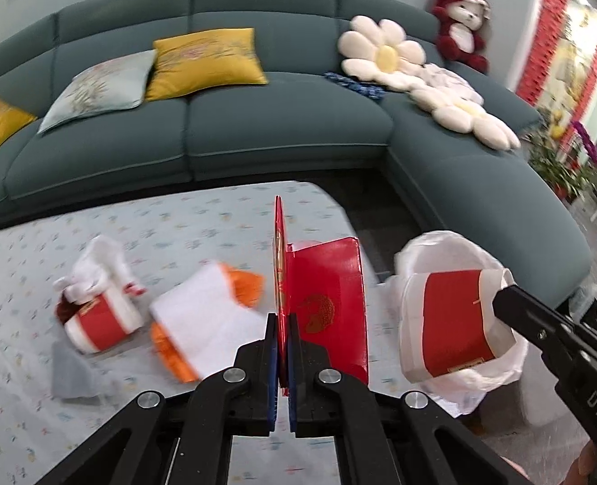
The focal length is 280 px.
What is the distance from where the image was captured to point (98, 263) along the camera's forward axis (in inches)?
10.18

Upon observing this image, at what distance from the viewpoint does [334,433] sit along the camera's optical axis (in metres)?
0.066

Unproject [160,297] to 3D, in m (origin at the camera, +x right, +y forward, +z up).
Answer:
(-0.158, 0.286, -0.062)

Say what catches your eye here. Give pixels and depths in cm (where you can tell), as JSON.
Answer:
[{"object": "grey scrap", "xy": [71, 370], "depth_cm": 21.0}, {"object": "flowered tablecloth", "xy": [10, 388]}, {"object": "teal sofa", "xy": [281, 126], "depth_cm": 78.3}, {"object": "white-bagged bin", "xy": [440, 248], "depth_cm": 41.3}, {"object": "red folded carton", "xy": [329, 303], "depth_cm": 13.8}]

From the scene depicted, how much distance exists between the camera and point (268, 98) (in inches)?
31.78

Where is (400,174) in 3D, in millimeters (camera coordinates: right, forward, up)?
(342, 871, 228)

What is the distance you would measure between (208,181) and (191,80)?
369 mm

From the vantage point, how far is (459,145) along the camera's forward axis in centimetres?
77.7

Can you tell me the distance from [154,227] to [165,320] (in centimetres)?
18.3

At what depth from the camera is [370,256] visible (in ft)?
3.235

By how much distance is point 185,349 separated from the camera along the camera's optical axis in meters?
0.253

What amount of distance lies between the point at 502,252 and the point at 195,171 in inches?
35.08

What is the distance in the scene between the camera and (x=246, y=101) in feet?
2.574

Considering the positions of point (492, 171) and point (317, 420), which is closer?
point (317, 420)

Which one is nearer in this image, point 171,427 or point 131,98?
point 171,427

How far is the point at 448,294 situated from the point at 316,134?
2.485ft

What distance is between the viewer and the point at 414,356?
0.528 feet

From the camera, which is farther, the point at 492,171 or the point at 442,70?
the point at 442,70
